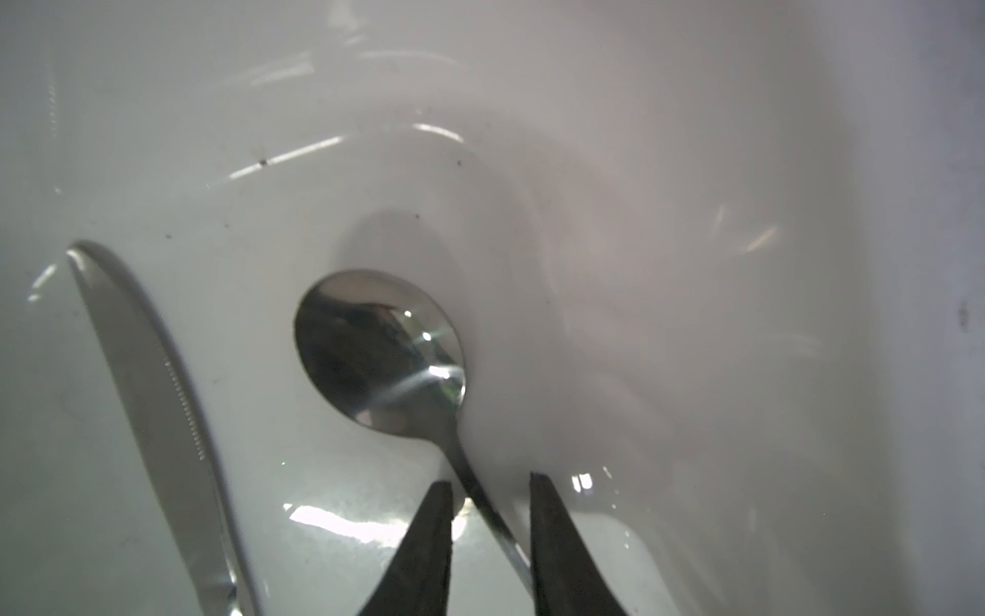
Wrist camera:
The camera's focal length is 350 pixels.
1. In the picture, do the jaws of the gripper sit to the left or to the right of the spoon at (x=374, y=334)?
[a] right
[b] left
[a]
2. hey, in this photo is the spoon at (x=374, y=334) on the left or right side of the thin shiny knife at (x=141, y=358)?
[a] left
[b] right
[b]
